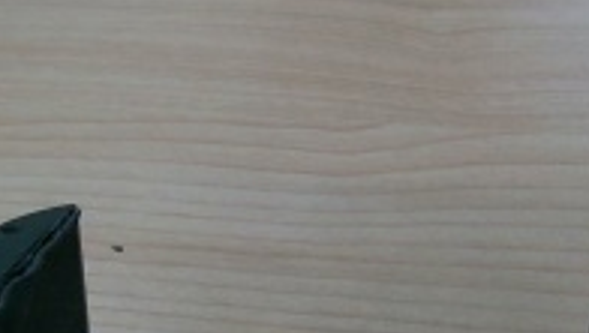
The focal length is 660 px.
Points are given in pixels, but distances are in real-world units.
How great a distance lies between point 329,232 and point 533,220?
5.2 cm

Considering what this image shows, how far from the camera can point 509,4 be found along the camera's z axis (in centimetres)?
23.4

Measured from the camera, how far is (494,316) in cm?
14.9

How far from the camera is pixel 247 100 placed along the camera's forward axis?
0.210 m

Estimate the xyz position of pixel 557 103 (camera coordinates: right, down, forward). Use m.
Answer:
(0.078, -0.019, 0.197)

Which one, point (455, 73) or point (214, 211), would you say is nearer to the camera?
point (214, 211)

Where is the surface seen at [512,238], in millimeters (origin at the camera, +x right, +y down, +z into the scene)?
(55, 18, 164)

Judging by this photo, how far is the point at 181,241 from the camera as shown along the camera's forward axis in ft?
0.565

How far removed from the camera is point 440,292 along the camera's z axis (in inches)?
6.11

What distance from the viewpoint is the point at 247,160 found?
19.1 cm

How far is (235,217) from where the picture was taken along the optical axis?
177mm

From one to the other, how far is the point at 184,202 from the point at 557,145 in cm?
10.6

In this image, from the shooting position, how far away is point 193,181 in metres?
0.187

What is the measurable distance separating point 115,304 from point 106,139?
0.205ft

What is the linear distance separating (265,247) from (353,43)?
0.090m

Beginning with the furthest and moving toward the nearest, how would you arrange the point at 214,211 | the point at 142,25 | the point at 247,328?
the point at 142,25 > the point at 214,211 > the point at 247,328

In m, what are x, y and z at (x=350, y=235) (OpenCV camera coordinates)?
(0.014, 0.018, 0.169)

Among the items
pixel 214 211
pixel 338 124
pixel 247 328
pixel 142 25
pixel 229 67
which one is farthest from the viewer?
pixel 142 25

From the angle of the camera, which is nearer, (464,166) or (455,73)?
(464,166)

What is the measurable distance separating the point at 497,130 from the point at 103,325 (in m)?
0.121

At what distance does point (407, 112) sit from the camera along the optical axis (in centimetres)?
20.0

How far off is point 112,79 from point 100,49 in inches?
0.77

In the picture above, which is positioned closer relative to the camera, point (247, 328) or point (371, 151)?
point (247, 328)
